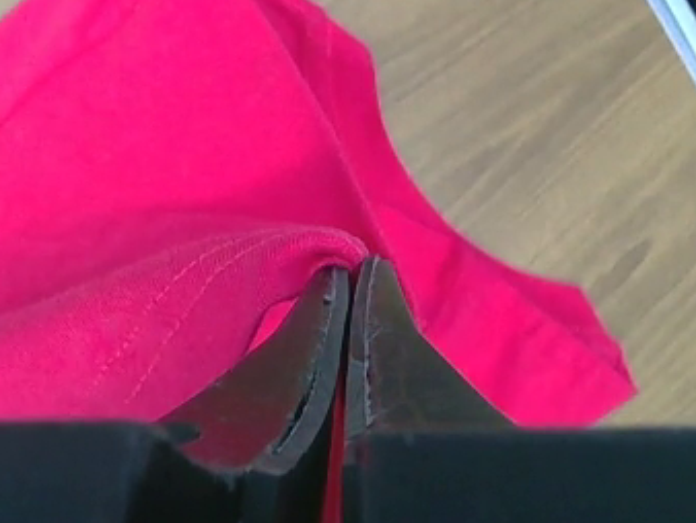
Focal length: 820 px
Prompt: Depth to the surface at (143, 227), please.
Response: Depth: 27.3 cm.

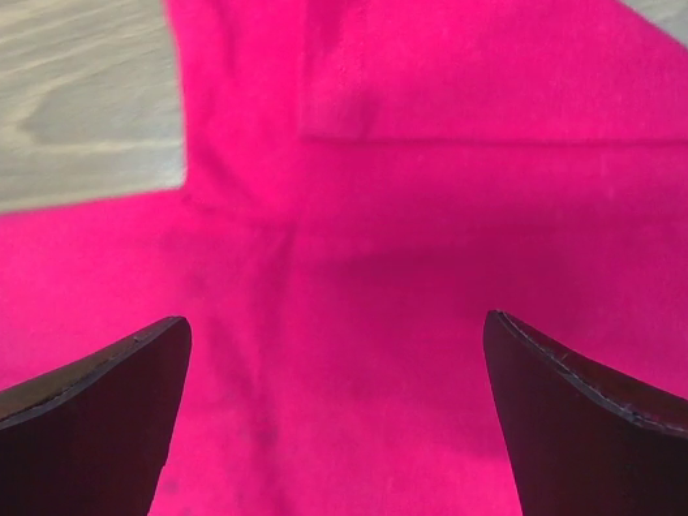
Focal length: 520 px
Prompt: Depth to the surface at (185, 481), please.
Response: Depth: 24.6 cm.

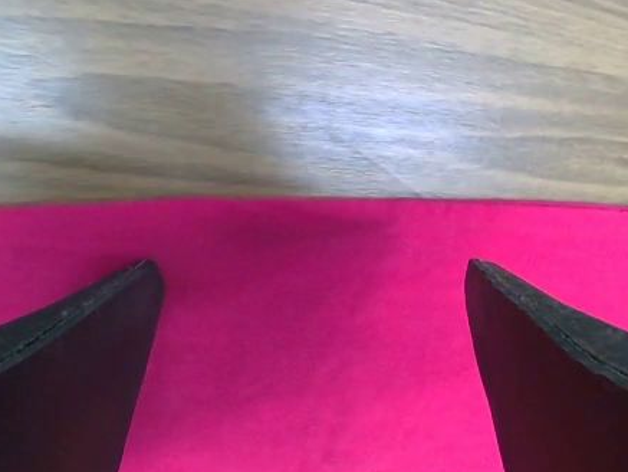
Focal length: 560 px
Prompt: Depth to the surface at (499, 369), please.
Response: Depth: 12.2 cm.

